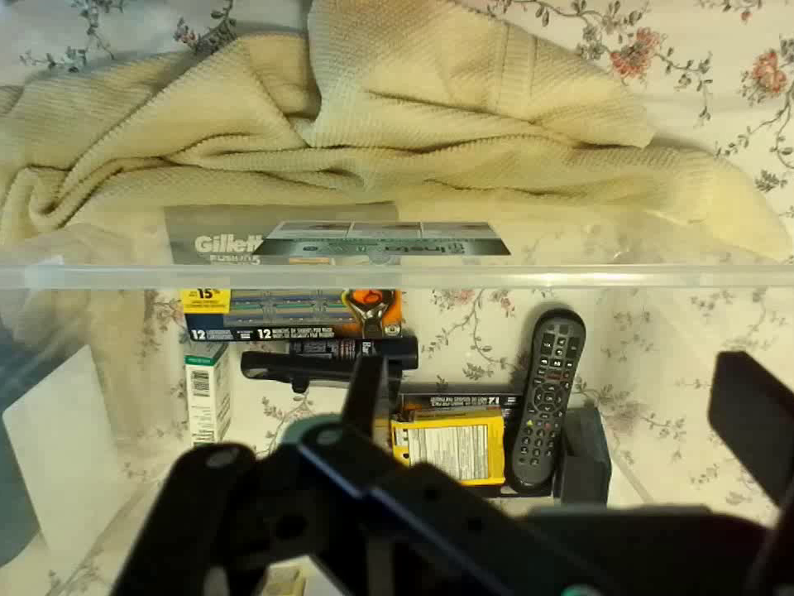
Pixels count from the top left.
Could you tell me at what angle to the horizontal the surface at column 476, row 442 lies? 7°
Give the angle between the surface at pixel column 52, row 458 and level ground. 83°
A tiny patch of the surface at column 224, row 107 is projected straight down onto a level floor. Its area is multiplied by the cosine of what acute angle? 26°
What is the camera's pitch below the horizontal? 69°
